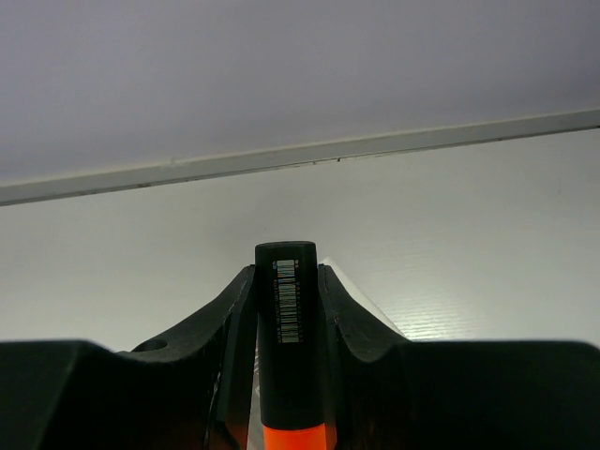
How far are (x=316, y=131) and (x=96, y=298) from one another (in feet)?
0.92

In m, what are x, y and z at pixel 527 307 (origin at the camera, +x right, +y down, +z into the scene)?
(0.191, 0.067, 0.311)

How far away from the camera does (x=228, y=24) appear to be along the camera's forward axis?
29.8 centimetres

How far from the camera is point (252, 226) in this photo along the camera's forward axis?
0.37 m

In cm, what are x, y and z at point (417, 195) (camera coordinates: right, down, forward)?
(11.6, -3.2, 37.1)

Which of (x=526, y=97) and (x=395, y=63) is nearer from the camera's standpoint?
(x=395, y=63)

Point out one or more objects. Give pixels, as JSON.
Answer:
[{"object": "orange cap", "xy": [295, 440]}]

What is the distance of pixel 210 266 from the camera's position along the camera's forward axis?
0.35m

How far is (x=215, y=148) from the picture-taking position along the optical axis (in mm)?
420

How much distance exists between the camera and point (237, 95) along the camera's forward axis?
36.0 cm

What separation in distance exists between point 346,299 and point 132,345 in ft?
0.93

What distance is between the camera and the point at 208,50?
31.5 cm

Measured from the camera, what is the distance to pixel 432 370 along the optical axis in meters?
0.03

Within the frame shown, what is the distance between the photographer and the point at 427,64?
354 millimetres

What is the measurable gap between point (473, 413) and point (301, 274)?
0.352 ft

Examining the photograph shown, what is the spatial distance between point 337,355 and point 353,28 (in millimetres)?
316

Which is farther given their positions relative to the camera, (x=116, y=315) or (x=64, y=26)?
(x=116, y=315)

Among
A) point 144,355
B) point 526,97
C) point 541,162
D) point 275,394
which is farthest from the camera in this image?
point 526,97
